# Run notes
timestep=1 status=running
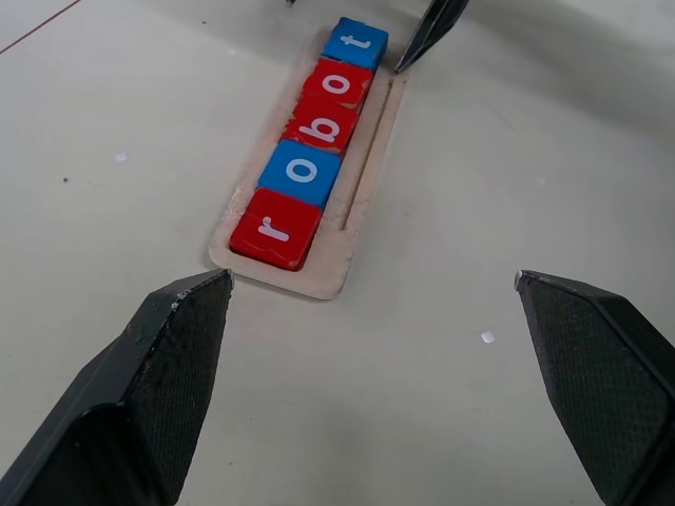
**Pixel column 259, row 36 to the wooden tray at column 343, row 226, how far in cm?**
13.7cm.

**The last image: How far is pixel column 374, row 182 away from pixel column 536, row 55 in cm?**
15.3cm.

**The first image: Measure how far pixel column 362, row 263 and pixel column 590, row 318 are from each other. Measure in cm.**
11.5cm.

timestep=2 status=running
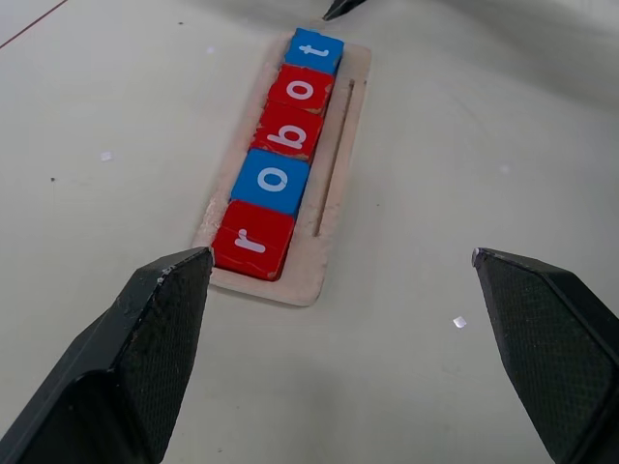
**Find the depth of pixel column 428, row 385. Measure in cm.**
15.2cm.

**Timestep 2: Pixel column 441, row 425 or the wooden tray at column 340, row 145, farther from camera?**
The wooden tray at column 340, row 145.

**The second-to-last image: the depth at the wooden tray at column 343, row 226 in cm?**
18.8cm.

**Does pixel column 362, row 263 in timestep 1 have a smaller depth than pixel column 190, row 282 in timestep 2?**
No.

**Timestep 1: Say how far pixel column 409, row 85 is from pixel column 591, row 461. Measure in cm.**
21.2cm.

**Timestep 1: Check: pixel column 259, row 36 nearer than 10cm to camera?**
No.

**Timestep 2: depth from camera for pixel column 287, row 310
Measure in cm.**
16.4cm.

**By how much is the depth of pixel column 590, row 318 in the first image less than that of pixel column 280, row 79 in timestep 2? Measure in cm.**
13.8cm.

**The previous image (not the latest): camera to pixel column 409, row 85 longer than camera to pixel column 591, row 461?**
Yes.

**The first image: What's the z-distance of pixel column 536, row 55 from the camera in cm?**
26.2cm.

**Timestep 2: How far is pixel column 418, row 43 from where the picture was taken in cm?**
25.0cm.

